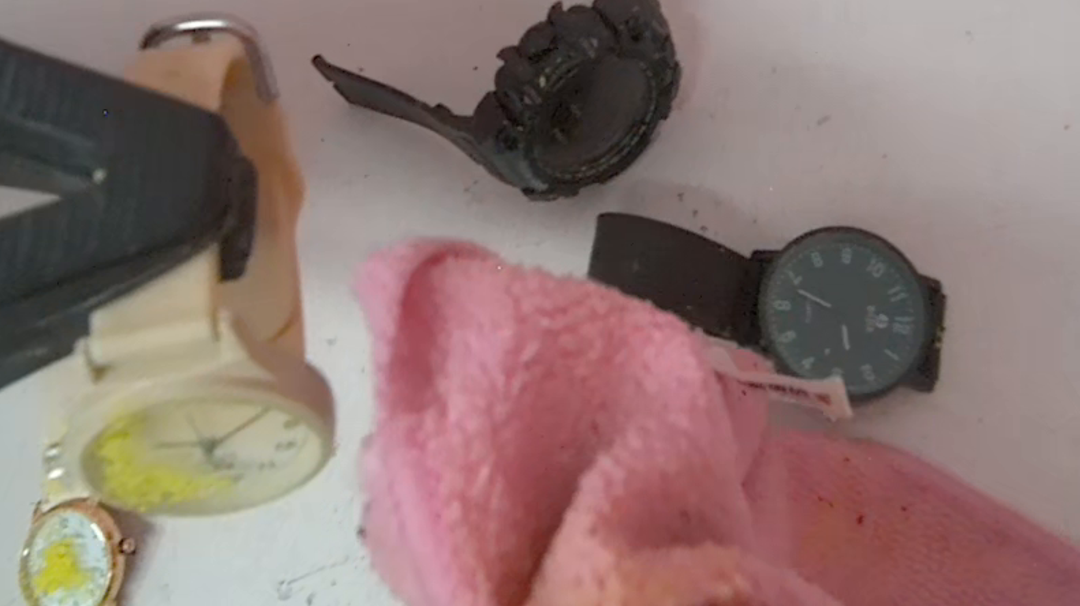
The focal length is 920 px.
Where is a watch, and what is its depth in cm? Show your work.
Location: (832, 302)
Endpoints: (607, 213), (940, 348)
Size in the image = sqrt((940 - 607)**2 + (348 - 213)**2) = 359 px
Physical size ~ 8.4 cm
Depth = focal length * physical size / size in the image = 920 * 8.4 / 359 = 21.5 cm
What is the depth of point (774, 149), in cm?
25.3
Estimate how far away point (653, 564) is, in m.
0.080
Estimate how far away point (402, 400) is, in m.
0.089
